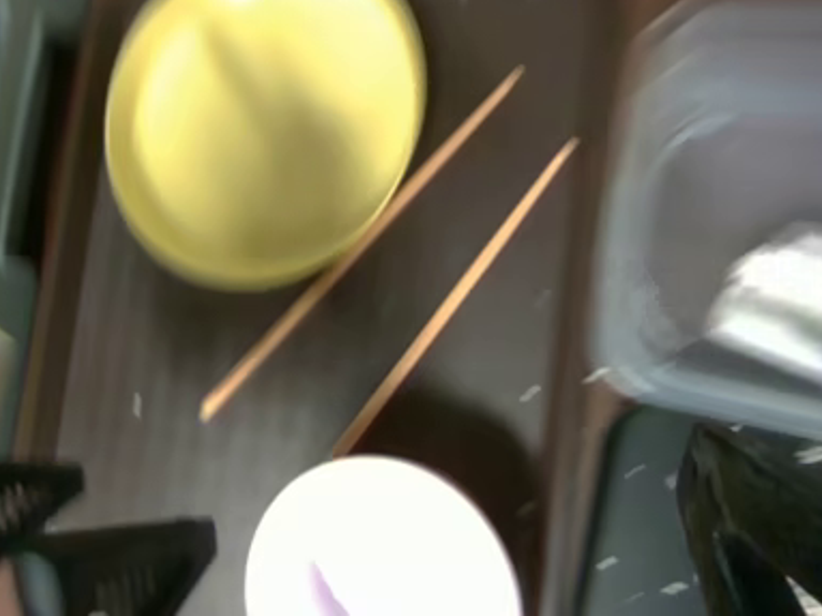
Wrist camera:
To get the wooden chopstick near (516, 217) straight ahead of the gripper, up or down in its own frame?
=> down
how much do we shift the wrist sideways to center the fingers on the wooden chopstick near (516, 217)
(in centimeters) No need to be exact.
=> right 9 centimeters
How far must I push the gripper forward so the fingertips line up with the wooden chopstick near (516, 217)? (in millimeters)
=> 237 millimeters
